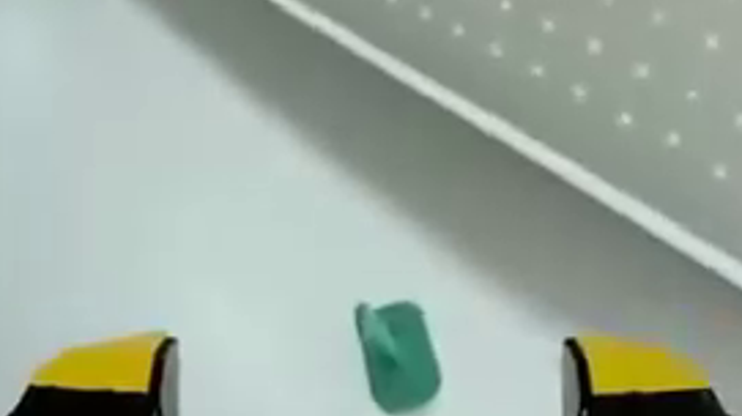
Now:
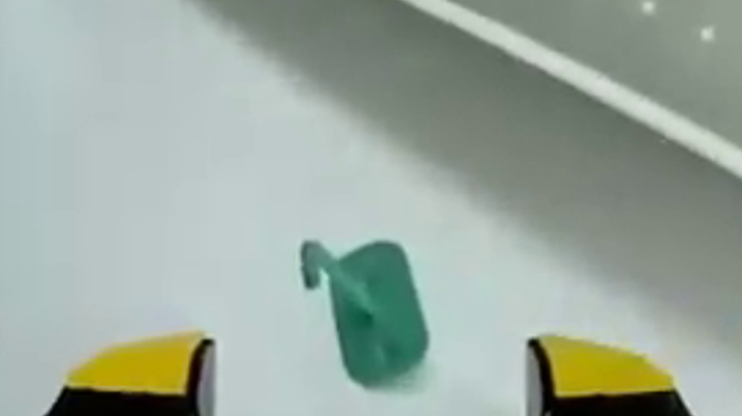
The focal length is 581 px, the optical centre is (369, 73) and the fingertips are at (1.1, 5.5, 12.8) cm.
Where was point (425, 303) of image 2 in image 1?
[438, 353]
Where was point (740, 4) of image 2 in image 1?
[719, 73]
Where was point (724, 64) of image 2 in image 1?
[702, 128]
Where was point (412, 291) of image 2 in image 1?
[427, 343]
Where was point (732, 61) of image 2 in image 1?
[709, 121]
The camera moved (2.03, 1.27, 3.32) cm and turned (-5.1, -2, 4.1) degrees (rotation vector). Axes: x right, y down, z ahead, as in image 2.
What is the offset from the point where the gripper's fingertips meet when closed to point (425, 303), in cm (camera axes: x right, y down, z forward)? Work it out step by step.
Match in image 1: (438, 353)
Lens distortion: too large to triangulate
Depth ≈ 15.9 cm
Right of the camera ≈ 1.6 cm
Down from the camera ≈ 6.7 cm
Offset = (right, down, depth) − fingertips = (1.6, 6.7, 15.9) − (1.1, 5.5, 12.8) = (0.5, 1.2, 3.1) cm
Would closing now pinch that exact spot? no
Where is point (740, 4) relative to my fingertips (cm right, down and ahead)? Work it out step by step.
Match in image 1: (719, 73)
Lens distortion: too large to triangulate
Depth ≈ 17.2 cm
Right of the camera ≈ 13.0 cm
Down from the camera ≈ -2.4 cm
Offset = (right, down, depth) − fingertips = (13.0, -2.4, 17.2) − (1.1, 5.5, 12.8) = (11.9, -7.9, 4.4) cm
Would closing now pinch that exact spot? no
